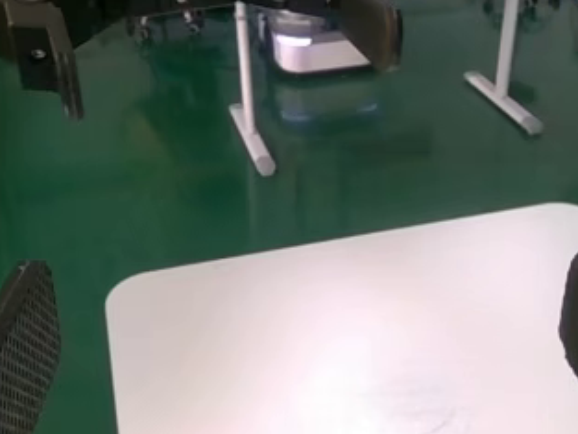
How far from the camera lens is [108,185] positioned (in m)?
2.611

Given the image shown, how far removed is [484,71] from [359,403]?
110.20 inches

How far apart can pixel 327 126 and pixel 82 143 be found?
34.92 inches

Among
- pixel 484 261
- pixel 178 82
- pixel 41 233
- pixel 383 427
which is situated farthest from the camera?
pixel 178 82

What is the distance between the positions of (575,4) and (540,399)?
12.143 feet

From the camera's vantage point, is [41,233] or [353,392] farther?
[41,233]

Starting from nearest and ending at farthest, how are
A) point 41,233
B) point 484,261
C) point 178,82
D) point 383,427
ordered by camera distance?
point 383,427 < point 484,261 < point 41,233 < point 178,82

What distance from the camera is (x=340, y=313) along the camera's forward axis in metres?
0.832

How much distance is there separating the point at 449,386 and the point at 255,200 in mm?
1802

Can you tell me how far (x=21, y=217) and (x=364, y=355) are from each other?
190.8 cm

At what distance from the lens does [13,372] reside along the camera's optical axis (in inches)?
4.75

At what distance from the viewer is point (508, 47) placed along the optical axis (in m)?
3.016

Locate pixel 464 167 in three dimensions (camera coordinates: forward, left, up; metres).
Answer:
(2.635, -0.565, 0.160)

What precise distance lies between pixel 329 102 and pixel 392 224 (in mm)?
891

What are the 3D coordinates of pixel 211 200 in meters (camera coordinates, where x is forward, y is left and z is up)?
(2.520, 0.244, 0.051)

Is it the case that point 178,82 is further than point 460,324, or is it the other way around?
point 178,82

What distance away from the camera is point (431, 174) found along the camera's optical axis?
8.559 feet

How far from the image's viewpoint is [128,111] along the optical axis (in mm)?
3101

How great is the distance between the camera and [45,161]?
9.033 feet

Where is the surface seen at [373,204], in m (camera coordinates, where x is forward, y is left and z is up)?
(2.454, -0.255, 0.038)

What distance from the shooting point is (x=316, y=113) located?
3.024m

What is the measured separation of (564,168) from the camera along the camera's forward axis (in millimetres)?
2612
